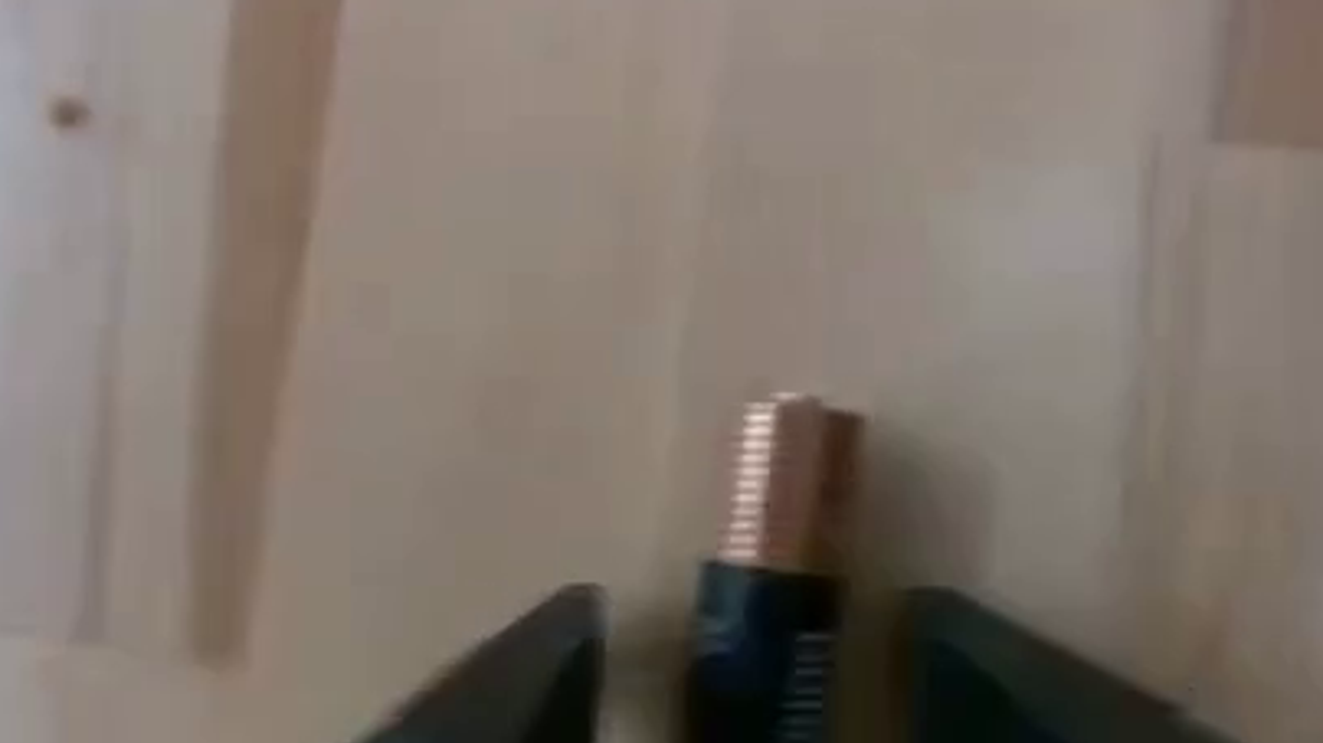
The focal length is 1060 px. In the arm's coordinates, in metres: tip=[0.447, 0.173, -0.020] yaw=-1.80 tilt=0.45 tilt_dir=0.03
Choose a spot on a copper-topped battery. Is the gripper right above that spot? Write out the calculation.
Copper-topped battery: pixel (800, 440)
Where the gripper would land: (769, 636)
Gap right in the picture ≈ 0.004 m
Gap up in the picture ≈ 0.018 m
Picture right, in the arm's axes = (cos(yaw), sin(yaw)) = (cos(-1.80), sin(-1.80)) = (-0.227, -0.974)
Picture up, in the arm's axes = (-sin(yaw), cos(yaw)) = (0.974, -0.227)
Move = gap right · picture right + gap up · picture up = 0.004 · (-0.227, -0.974) + 0.018 · (0.974, -0.227) = (0.017, -0.008) m
New position = tip + move = (0.447, 0.173) + (0.017, -0.008) = (0.464, 0.165) m
Distance to move = √(0.017² + (-0.008)²) = 0.019 m
Lined up (within 0.02 m)? 0.019 < 0.02, so yes
